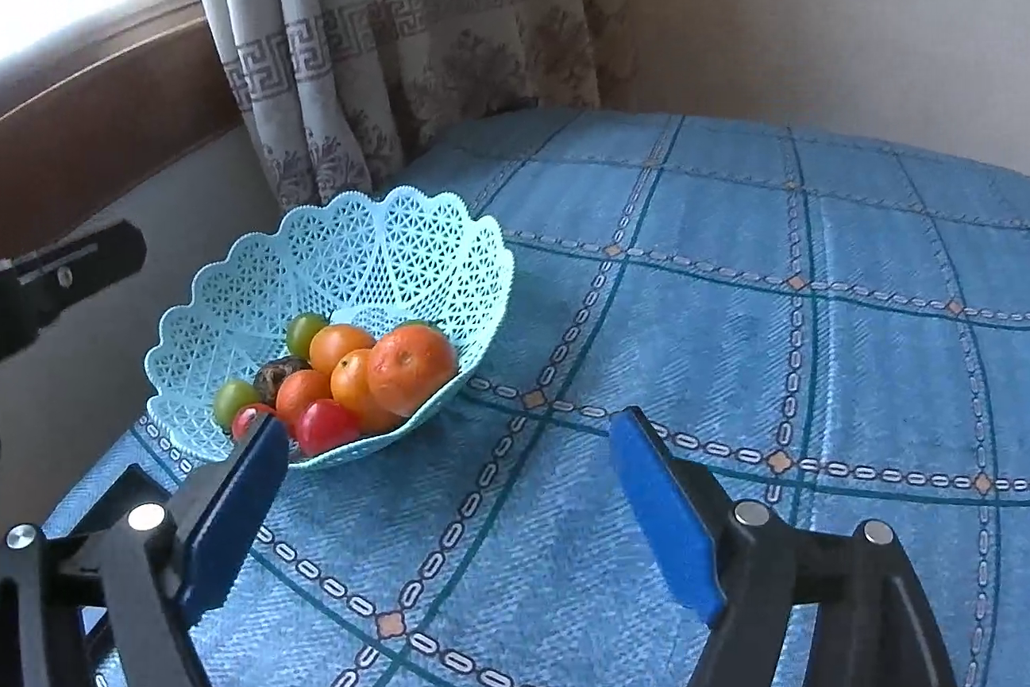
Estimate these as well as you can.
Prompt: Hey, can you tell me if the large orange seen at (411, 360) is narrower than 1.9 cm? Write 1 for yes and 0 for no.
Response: 0

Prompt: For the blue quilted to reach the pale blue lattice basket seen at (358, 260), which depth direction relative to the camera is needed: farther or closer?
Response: farther

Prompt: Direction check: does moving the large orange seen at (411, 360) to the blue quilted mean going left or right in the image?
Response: right

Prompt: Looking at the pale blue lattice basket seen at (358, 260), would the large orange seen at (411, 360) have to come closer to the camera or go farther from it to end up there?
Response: farther

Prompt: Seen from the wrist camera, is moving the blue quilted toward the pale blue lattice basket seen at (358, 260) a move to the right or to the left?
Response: left

